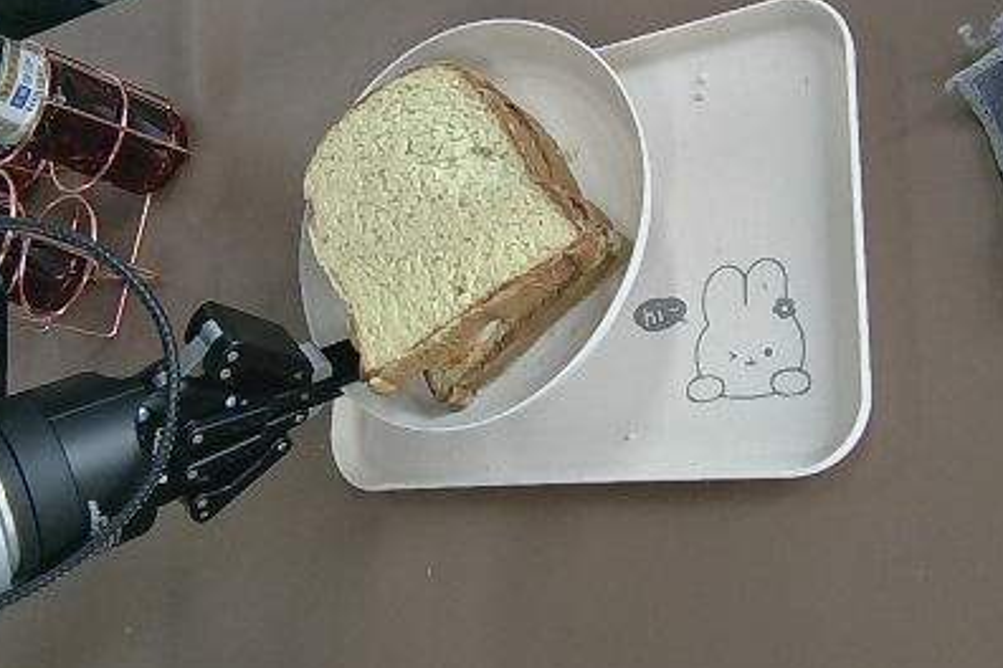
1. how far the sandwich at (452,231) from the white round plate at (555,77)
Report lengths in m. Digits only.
0.098
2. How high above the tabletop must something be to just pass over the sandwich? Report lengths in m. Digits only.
0.095
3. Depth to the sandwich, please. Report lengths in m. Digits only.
0.536
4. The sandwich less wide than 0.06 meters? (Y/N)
N
